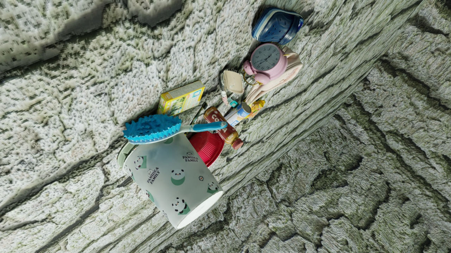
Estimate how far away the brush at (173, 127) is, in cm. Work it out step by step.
Edge pixels: (127, 139), (225, 121)
True size across the line of sight: about 29.1 cm
Apparent size = sqrt((225 - 127)^2 + (139 - 121)^2) = 100 px
Focal length: about 320 px
Distance from the camera = focal length * true size / apparent size = 320 * 29.1 / 100 = 93.1 cm
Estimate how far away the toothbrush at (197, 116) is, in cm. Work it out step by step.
Edge pixels: (206, 102), (184, 134)
True size across the line of sight: about 13.7 cm
Apparent size = sqrt((206 - 184)^2 + (134 - 102)^2) = 39 px
Distance from the camera = focal length * true size / apparent size = 320 * 13.7 / 39 = 112.4 cm
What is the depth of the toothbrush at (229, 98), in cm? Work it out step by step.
Edge pixels: (221, 78), (221, 108)
True size across the line of sight: about 11.1 cm
Apparent size = 108 - 78 = 30 px
Distance from the camera = focal length * true size / apparent size = 320 * 11.1 / 30 = 118.4 cm
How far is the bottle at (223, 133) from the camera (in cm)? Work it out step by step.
Edge pixels: (207, 109), (239, 147)
True size across the line of sight: about 18.1 cm
Apparent size = sqrt((239 - 207)^2 + (147 - 109)^2) = 50 px
Distance from the camera = focal length * true size / apparent size = 320 * 18.1 / 50 = 115.8 cm
